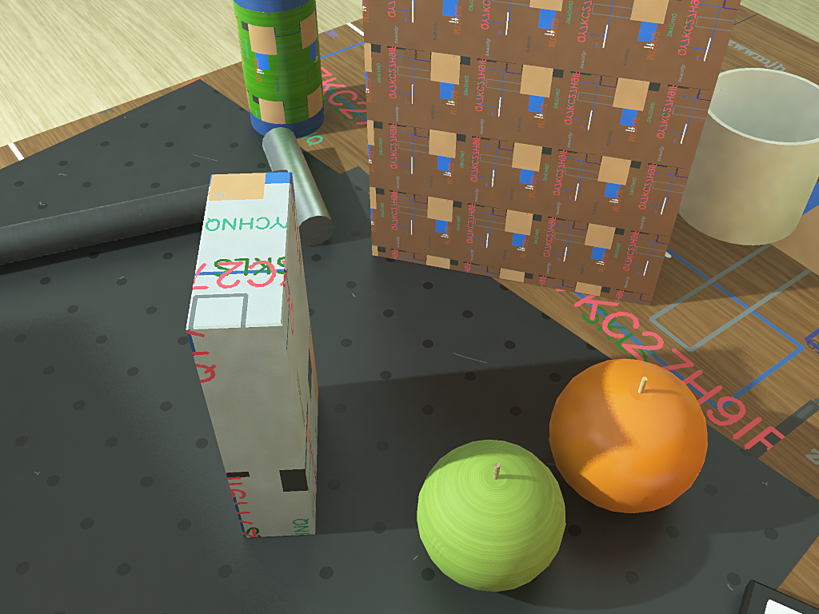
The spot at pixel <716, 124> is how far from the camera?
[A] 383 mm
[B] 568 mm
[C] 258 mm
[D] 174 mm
B
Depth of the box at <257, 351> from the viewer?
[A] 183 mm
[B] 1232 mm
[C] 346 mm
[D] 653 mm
C
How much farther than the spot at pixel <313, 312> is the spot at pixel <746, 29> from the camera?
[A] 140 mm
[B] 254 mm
B
